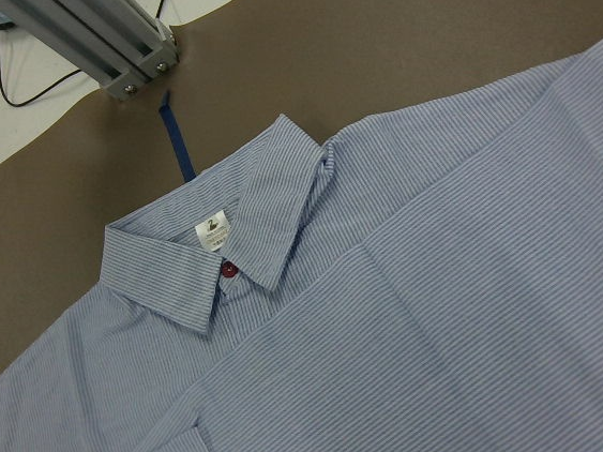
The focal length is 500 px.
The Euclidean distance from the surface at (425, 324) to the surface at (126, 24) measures 29 cm.
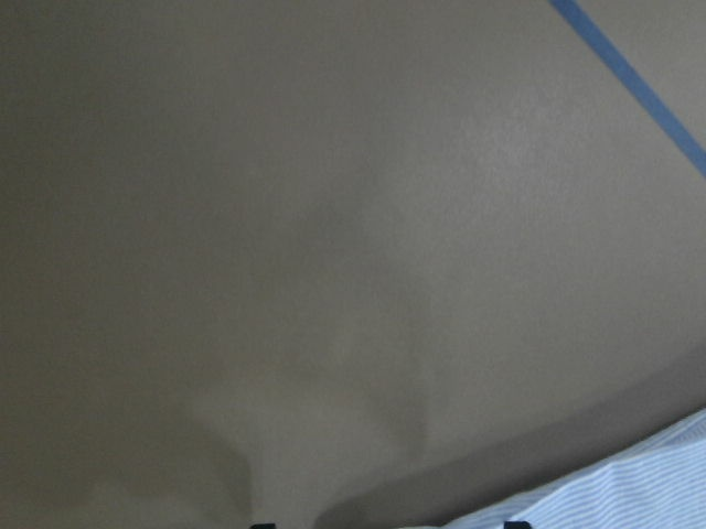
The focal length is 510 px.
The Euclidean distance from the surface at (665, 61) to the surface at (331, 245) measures 17 cm.
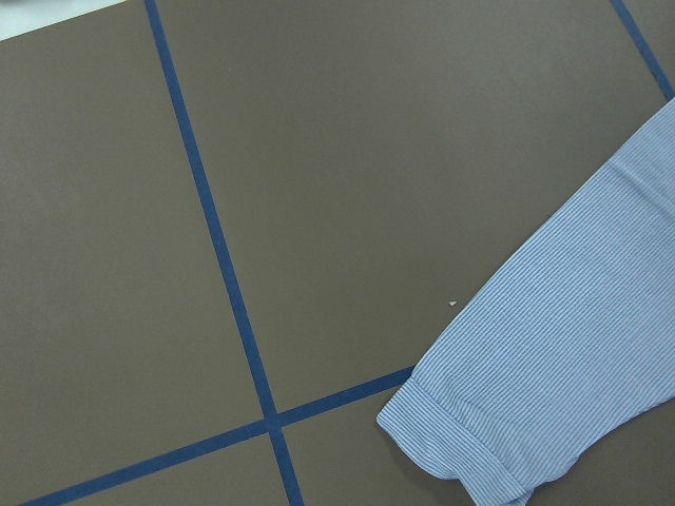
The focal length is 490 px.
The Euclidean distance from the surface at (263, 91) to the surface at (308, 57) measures 5 cm.
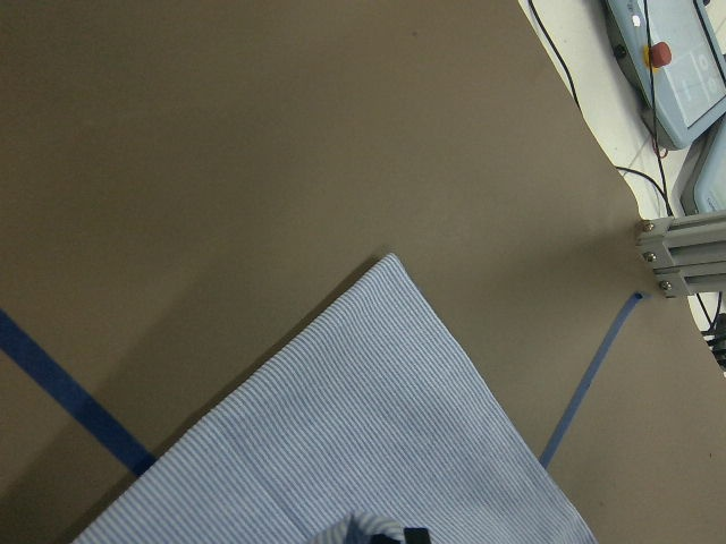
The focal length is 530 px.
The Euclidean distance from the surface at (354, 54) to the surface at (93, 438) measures 25 cm.
